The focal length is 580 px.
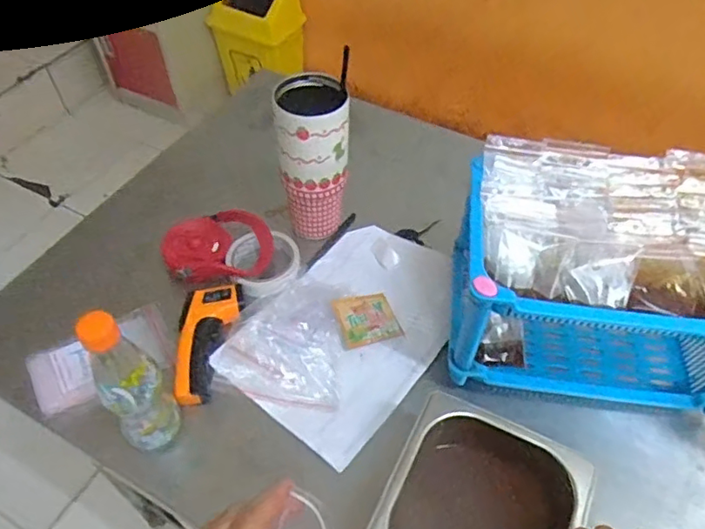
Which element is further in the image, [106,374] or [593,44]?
[593,44]

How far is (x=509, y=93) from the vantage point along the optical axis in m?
2.54

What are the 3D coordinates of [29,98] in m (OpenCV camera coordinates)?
(-1.246, -0.639, 2.217)

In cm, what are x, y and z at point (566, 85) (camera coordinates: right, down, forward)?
(89.8, -75.2, 241.6)

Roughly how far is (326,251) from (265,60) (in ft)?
5.48

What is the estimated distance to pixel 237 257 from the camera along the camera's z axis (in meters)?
0.77

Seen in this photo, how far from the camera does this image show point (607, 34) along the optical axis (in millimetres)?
2208

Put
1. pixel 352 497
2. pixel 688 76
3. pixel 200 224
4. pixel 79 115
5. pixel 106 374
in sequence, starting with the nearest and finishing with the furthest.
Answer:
pixel 106 374
pixel 352 497
pixel 200 224
pixel 688 76
pixel 79 115

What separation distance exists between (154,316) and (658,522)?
61.3cm

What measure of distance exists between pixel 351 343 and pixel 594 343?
0.30 metres

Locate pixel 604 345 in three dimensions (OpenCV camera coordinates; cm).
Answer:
(30.6, 9.9, 69.8)

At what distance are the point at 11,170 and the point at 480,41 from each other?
6.414ft

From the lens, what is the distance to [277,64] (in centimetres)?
226.4

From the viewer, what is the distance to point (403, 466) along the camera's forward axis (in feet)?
1.68

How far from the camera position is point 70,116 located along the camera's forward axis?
2.34m

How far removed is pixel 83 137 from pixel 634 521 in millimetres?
2417

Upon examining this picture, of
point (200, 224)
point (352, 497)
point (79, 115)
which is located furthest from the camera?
point (79, 115)

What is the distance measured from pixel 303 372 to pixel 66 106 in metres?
2.13

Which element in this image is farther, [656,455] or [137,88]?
[137,88]

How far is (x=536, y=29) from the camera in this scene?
2.32 meters

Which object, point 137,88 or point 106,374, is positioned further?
point 137,88

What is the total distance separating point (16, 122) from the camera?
2.19 meters

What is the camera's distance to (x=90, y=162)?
2.42 meters
